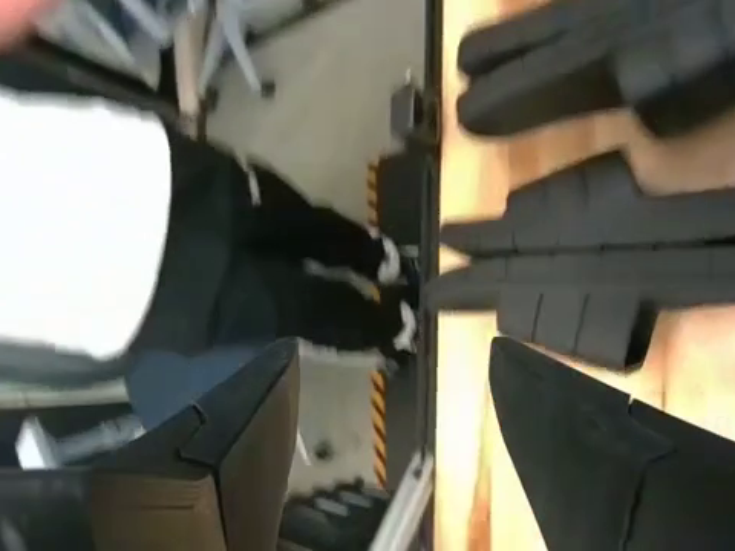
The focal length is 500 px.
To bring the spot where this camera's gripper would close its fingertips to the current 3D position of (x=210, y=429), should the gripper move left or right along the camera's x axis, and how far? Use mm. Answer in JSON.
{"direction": "left", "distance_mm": 30}

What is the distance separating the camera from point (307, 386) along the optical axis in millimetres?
1678

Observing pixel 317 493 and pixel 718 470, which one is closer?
pixel 718 470

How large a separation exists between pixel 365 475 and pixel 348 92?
132.2 centimetres

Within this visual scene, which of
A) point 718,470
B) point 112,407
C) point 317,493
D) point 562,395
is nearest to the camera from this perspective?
point 718,470

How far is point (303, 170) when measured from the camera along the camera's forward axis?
1912mm

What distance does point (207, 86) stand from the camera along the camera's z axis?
2.344m

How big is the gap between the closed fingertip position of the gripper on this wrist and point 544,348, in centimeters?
22.0

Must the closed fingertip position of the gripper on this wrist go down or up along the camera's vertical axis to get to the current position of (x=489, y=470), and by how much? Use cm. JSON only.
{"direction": "down", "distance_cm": 14.6}

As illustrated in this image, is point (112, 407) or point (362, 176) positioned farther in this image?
point (362, 176)

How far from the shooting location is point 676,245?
279 mm

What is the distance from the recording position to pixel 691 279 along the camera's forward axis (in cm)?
27.2

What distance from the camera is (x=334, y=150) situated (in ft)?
6.015

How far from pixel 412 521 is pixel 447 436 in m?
0.076

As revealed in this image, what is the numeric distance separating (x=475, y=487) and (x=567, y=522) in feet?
1.253

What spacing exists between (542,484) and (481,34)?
0.381 metres

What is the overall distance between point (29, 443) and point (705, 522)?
143.2 cm

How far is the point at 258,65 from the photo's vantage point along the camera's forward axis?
2.189 metres

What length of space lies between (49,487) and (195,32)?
8.379 ft

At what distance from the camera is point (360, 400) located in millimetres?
1547

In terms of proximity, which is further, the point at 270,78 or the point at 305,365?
the point at 270,78

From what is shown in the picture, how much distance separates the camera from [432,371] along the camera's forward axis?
465 millimetres

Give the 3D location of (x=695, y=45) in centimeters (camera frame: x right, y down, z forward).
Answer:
(18.4, -12.9, 28.0)

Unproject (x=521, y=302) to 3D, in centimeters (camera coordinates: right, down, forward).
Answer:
(9.6, 1.7, 31.3)

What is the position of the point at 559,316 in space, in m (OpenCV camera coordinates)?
(0.115, 0.024, 0.300)

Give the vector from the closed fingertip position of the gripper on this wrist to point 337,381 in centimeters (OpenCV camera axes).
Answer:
(-10.5, 32.1, 149.1)

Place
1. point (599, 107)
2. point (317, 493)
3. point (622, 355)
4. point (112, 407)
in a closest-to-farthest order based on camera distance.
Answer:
point (622, 355), point (599, 107), point (317, 493), point (112, 407)
